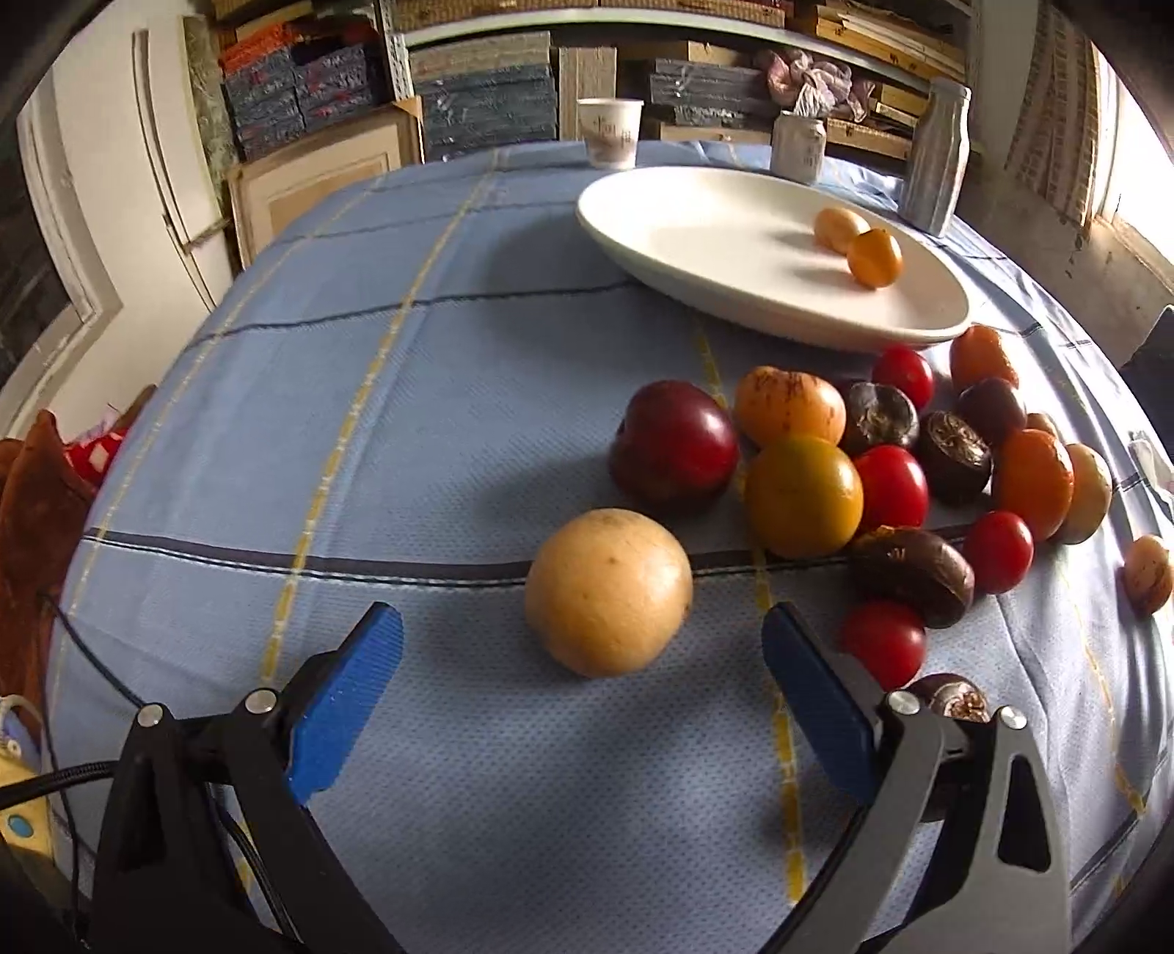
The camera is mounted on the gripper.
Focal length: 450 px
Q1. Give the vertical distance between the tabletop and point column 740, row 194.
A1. 2.0 centimetres

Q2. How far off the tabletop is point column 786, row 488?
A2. 2.8 centimetres

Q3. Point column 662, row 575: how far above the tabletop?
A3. 2.7 centimetres

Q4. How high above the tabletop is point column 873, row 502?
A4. 2.0 centimetres

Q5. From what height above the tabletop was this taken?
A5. 12.3 centimetres

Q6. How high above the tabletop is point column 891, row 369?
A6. 2.4 centimetres

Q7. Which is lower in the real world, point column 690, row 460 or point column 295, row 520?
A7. Point column 295, row 520

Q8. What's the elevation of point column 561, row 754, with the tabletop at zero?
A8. 0.0 centimetres

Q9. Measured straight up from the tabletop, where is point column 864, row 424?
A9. 1.9 centimetres

